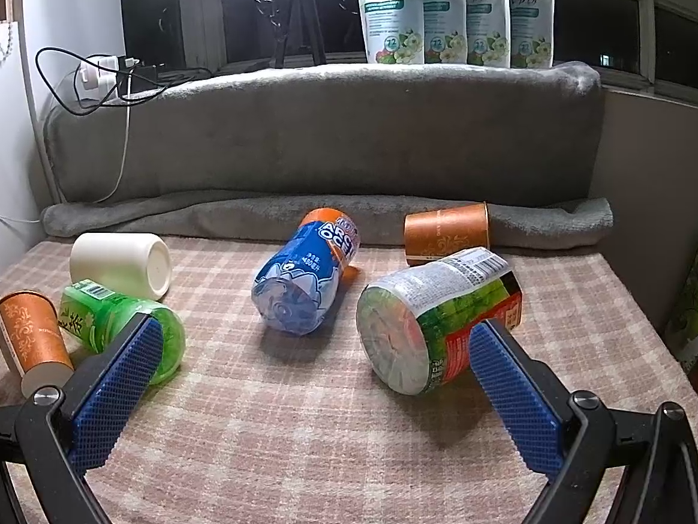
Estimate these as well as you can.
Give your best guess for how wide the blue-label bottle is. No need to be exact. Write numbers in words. two inches
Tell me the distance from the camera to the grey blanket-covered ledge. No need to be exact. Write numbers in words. seventeen inches
